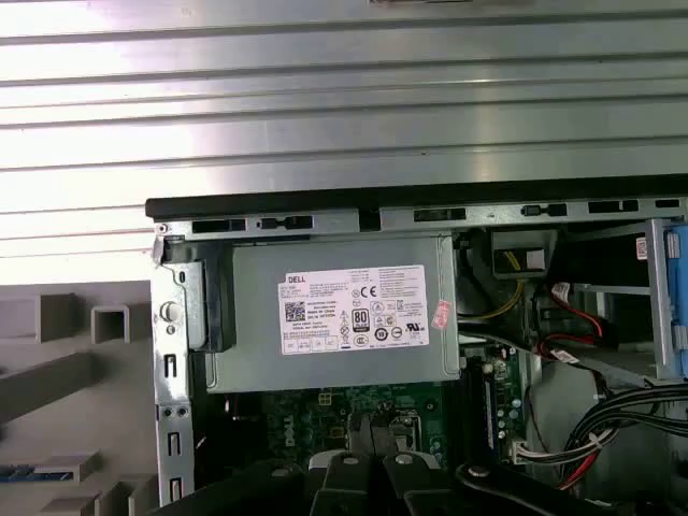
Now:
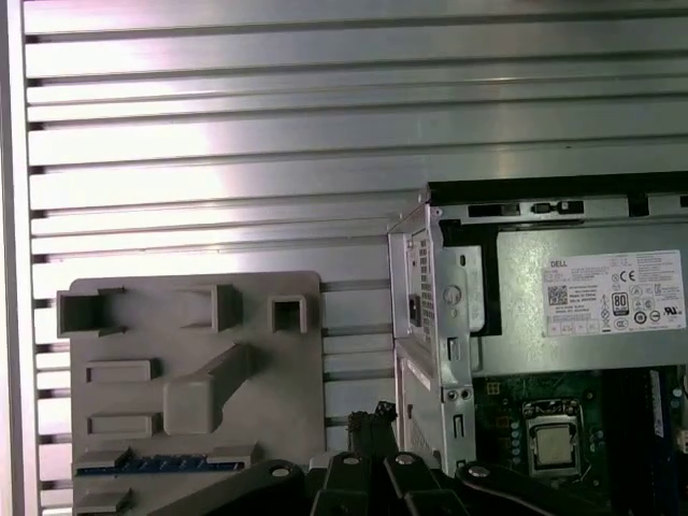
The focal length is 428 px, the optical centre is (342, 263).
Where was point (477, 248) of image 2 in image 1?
[198, 265]
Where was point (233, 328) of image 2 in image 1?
[75, 337]
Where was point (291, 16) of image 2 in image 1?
[137, 25]
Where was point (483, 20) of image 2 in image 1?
[330, 27]
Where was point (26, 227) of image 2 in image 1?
out of view
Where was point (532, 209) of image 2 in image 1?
[258, 224]
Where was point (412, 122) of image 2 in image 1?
[257, 130]
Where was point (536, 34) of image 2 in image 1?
[385, 41]
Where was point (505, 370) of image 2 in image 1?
[241, 386]
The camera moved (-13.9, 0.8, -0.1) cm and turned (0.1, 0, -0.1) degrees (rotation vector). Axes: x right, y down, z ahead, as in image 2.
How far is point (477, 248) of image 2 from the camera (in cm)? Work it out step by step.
In image 1: (198, 265)
Lens distortion: small
Without the rotation = (198, 265) rotated by (-0.1, 0, 0.1) degrees = (198, 265)
Shift in x = 198 - 477 = -279 px
Pixels from centre = 198 - 342 = -144 px
Depth = (focal length · move right - pixels from centre · move ahead) / shift = (428 · (-13.9) - (-144) · (-0.1)) / (-279) = (-5949.2 - 14.4) / (-279) = -5963.6 / (-279) = 21.4 cm
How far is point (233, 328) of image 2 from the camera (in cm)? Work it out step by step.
In image 1: (75, 337)
Lens distortion: small
Without the rotation = (75, 337) rotated by (-0.1, 0, 0.1) degrees = (75, 337)
Shift in x = 75 - 233 = -158 px
Pixels from centre = 75 - 342 = -267 px
Depth = (focal length · move right - pixels from centre · move ahead) / shift = (428 · (-13.9) - (-267) · (-0.1)) / (-158) = (-5949.2 - 26.7) / (-158) = -5975.9 / (-158) = 37.8 cm
